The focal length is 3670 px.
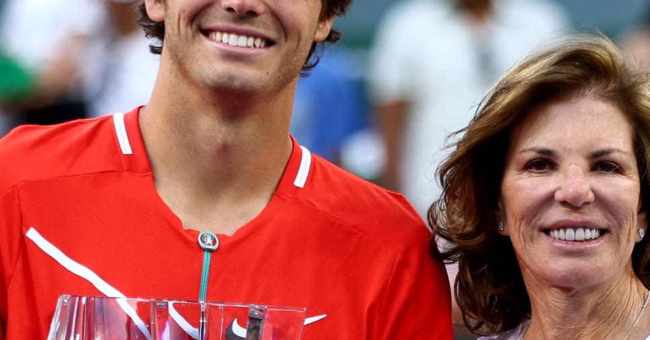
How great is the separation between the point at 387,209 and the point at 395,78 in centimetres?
693

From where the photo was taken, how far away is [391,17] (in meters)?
12.9

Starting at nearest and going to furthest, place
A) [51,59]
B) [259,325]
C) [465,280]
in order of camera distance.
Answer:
[259,325]
[465,280]
[51,59]

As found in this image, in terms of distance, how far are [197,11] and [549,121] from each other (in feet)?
1.73

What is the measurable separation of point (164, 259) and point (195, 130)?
0.20 meters

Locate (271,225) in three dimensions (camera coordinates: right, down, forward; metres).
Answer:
(-0.07, 0.07, 4.86)

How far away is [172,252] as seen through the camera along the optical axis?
15.6ft

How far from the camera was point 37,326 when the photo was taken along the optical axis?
15.5 ft

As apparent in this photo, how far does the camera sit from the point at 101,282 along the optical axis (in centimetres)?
473

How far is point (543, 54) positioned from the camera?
4.99m

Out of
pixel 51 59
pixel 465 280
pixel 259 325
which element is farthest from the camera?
pixel 51 59

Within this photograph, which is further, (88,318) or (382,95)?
(382,95)

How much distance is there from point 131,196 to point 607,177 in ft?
2.06

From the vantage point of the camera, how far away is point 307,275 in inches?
191

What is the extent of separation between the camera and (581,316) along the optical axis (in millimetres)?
4990

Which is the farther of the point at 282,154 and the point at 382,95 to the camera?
the point at 382,95

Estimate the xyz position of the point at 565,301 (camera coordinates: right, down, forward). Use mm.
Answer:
(328, 180, 4986)

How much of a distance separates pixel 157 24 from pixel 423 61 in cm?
692

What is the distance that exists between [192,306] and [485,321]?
987 mm

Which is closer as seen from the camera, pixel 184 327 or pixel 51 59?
pixel 184 327

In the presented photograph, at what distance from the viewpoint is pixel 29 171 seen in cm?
482

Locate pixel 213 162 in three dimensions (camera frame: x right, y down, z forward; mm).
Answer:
(-148, -9, 4859)

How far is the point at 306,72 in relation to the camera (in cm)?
519
